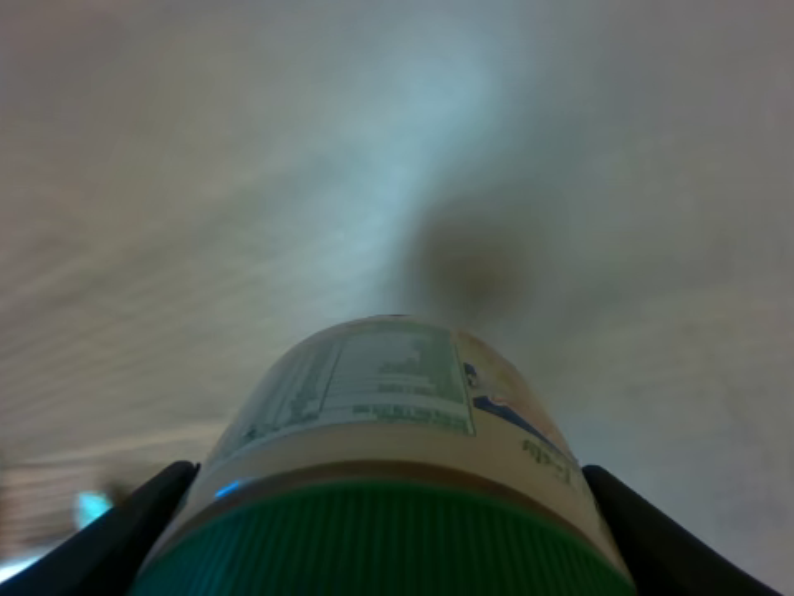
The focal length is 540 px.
If a waterline drawn on the image rose steadily from its bottom edge, which of the label @ (371, 379) or the green cap @ (397, 538) would it reach first?
A. the green cap
B. the label
A
Considering only the green cap @ (397, 538) and the label @ (371, 379), is the label @ (371, 379) in the foreground or the background?
A. the foreground
B. the background
B
